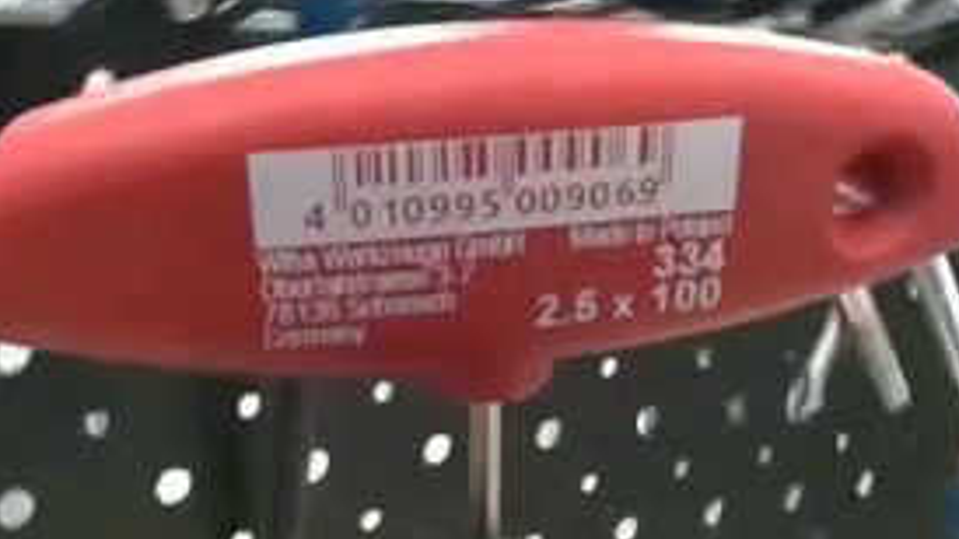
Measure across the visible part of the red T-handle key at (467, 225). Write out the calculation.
True span ≈ 2.8 cm
Opposite edges: (467, 26), (467, 397)
Span in the image = 397 − 26 = 371 px
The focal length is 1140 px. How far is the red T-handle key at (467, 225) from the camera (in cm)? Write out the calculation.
Depth = focal length × true span ÷ span in the image = 1140 × 2.8 ÷ 371 = 8.6 cm
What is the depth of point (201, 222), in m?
0.080
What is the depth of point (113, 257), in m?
0.081
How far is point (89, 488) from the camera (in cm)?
18.0
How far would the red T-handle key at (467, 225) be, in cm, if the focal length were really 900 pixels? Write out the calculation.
Depth = focal length × true span ÷ span in the image = 900 × 2.8 ÷ 371 = 6.8 cm
